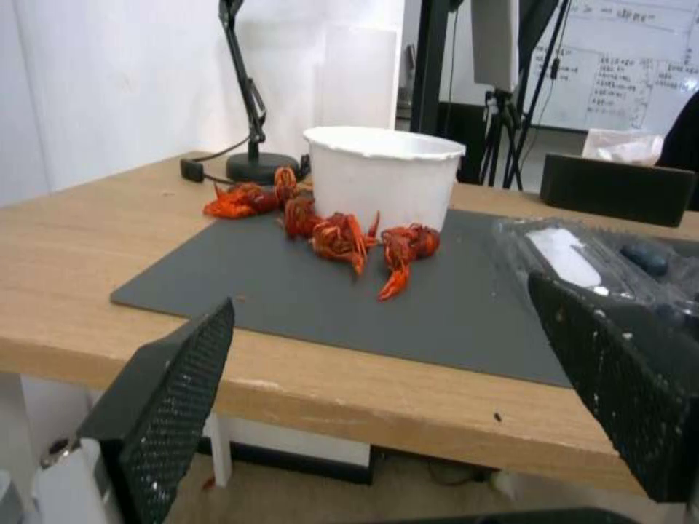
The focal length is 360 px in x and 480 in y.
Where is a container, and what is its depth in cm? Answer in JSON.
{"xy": [370, 169], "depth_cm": 40.9}
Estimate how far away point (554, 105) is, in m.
2.395
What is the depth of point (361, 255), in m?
0.368
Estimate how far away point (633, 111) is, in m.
2.348
